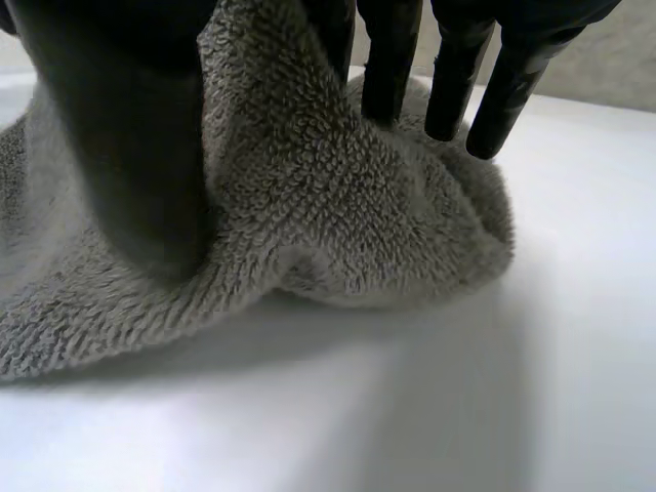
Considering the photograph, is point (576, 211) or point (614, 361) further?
point (576, 211)

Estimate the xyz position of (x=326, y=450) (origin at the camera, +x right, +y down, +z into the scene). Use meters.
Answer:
(0.001, 0.100, 0.194)

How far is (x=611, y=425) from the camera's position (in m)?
0.205

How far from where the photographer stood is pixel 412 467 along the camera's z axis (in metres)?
0.189

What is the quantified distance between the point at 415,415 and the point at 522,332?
9.1 centimetres

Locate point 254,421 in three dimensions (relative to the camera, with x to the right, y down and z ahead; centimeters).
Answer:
(-3.5, 9.0, 20.2)

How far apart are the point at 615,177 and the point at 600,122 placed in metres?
0.160

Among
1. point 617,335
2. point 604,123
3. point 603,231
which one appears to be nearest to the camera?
point 617,335

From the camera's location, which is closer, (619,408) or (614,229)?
(619,408)

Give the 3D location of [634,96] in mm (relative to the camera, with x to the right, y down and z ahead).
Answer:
(425, -200, 547)

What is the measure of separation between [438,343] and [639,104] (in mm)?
538

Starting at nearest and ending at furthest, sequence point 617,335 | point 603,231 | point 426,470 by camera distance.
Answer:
point 426,470 < point 617,335 < point 603,231

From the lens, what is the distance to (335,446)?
19.5 centimetres

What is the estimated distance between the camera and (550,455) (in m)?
0.194

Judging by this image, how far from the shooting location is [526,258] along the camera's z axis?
30.0cm

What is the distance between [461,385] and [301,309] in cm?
10.2

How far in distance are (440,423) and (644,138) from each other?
1.523 feet

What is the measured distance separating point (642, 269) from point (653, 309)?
0.138 ft

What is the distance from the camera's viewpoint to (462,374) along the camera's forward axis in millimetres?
225

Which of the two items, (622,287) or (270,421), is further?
(622,287)

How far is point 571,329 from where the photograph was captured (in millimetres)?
251

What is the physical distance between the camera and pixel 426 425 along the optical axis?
0.204m

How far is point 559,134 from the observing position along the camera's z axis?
48.4 cm
